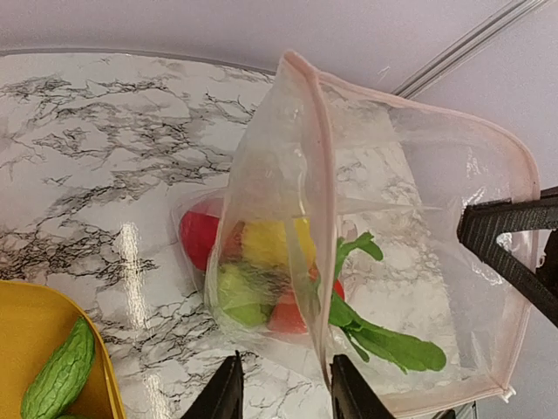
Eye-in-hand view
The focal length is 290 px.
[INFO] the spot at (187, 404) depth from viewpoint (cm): 26.0
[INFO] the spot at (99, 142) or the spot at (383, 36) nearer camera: spot at (99, 142)
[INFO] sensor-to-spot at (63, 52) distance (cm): 30.5
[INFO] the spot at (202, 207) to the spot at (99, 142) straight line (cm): 15.5
